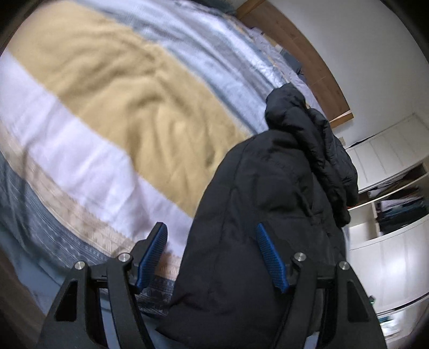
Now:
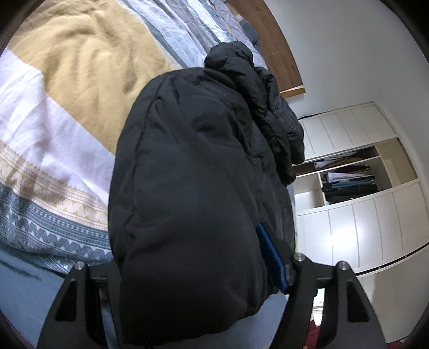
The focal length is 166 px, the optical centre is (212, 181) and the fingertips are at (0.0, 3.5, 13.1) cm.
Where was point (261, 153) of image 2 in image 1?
[320, 210]
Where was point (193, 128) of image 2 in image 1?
[265, 211]
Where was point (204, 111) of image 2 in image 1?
[274, 193]
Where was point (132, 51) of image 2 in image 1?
[205, 121]
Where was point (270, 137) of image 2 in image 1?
[328, 187]
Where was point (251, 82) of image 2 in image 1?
[310, 135]
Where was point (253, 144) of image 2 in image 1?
[314, 202]
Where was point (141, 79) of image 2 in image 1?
[218, 152]
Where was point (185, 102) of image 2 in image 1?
[258, 186]
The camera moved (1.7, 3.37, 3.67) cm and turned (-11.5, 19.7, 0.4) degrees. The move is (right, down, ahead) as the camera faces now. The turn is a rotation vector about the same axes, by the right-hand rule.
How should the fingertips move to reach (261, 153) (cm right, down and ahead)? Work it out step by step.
In image 1: (320, 210)
Lens distortion: too large to triangulate
Estimated depth ≈ 22.9 cm
Right of the camera ≈ 6.9 cm
Down from the camera ≈ -4.0 cm
Offset = (right, down, depth) - fingertips = (6.9, -4.0, 22.9) - (0.0, 3.5, 13.1) = (6.9, -7.5, 9.8) cm
Between the fingers? no
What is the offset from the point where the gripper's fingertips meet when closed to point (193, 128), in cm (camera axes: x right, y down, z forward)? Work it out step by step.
In image 1: (265, 211)
Lens distortion: too large to triangulate
Estimated depth ≈ 11.1 cm
Right of the camera ≈ -1.3 cm
Down from the camera ≈ -3.7 cm
Offset = (right, down, depth) - fingertips = (-1.3, -3.7, 11.1) - (0.0, 3.5, 13.1) = (-1.3, -7.2, -2.0) cm
Between the fingers? no
